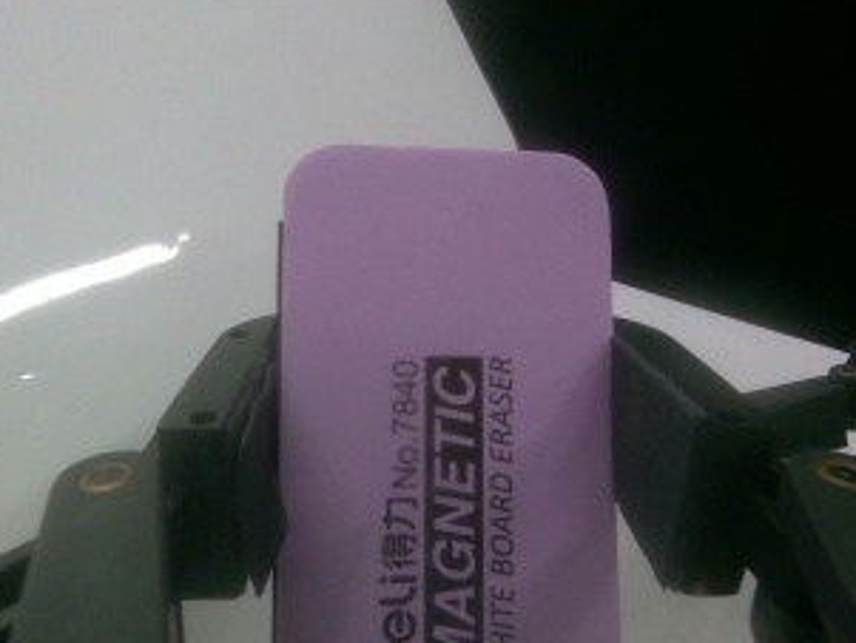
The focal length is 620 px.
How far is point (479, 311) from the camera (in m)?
0.08
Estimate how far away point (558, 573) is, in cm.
8.2
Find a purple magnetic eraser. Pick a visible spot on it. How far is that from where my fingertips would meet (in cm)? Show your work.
Where the fingertips would meet: pixel (431, 365), depth ≈ 11.4 cm
Purple magnetic eraser: pixel (447, 561), depth ≈ 8.1 cm
Forward = object depth − fingertip depth = 8.1 − 11.4 = -3.3 cm
Right of the fingertips ≈ -0.1 cm
Down from the fingertips ≈ 2.4 cm
Straight-line distance = √(forward² + right² + down²) = √((-3.3)² + (-0.1)² + 2.4²) = 4.1 cm
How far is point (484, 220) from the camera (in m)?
0.09
